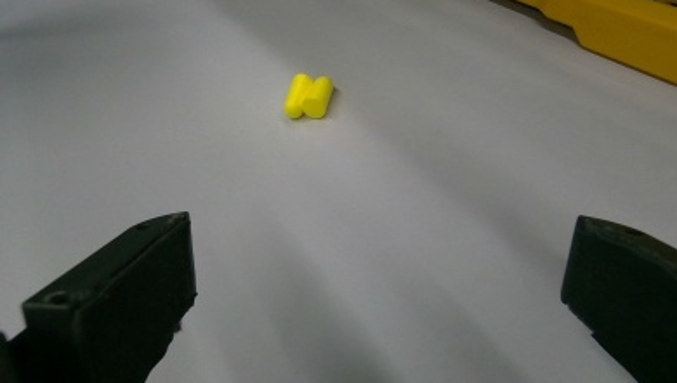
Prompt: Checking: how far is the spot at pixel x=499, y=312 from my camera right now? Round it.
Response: Estimated at 13 cm.

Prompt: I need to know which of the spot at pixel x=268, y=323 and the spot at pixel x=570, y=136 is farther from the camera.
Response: I'd go with the spot at pixel x=570, y=136.

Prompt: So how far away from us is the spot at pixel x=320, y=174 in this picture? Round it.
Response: It's roughly 17 cm from the lens.

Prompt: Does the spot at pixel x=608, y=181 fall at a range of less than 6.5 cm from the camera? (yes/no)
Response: no

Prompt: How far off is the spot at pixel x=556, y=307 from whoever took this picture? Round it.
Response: 12 cm or so.

